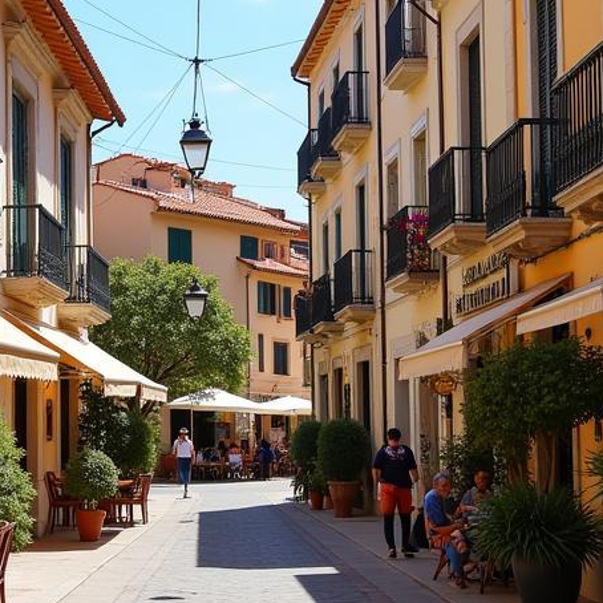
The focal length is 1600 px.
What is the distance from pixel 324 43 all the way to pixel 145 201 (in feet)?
63.4

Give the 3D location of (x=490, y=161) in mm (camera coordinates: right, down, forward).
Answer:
(2073, -1540, 17641)

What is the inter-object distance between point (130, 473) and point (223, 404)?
15713 mm

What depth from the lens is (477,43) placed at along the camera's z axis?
20.9 m

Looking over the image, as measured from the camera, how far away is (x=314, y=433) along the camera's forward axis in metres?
32.3

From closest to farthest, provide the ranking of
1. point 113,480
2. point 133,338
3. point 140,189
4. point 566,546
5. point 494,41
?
point 566,546
point 494,41
point 113,480
point 133,338
point 140,189

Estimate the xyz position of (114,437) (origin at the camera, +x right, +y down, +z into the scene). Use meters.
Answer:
(-3.17, 2.30, 27.31)

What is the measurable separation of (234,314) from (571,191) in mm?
42068

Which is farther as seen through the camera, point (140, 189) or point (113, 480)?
point (140, 189)

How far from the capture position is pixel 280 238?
5897 centimetres

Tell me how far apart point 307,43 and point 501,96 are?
1736 cm

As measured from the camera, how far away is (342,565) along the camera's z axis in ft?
63.8

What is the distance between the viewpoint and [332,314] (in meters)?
32.1

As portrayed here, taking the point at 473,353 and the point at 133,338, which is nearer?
the point at 473,353

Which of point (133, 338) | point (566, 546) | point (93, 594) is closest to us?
point (566, 546)

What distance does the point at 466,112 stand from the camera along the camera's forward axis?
69.3 ft

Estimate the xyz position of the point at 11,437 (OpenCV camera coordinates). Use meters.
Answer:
(-2.87, 1.35, 15.86)

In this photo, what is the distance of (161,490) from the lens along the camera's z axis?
40608mm

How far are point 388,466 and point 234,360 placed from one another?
2700 cm

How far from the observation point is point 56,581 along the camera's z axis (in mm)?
17047

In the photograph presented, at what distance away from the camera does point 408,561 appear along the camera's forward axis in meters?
19.5

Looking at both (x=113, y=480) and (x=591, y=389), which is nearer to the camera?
(x=591, y=389)

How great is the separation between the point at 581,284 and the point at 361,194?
16.1 meters
